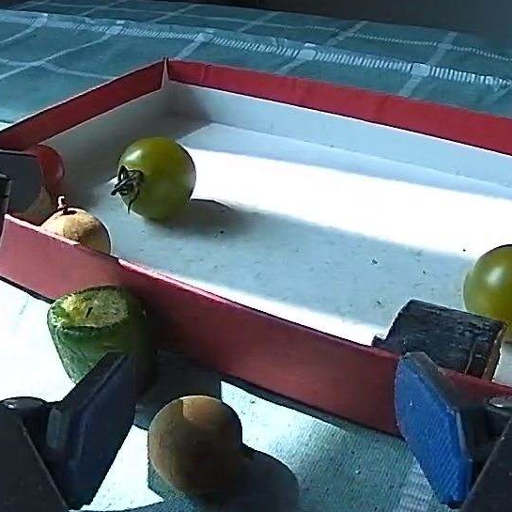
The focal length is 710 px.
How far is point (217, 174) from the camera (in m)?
0.345
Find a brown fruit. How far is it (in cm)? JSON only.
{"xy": [197, 453], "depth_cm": 16.8}
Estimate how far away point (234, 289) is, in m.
0.260
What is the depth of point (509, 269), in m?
0.220
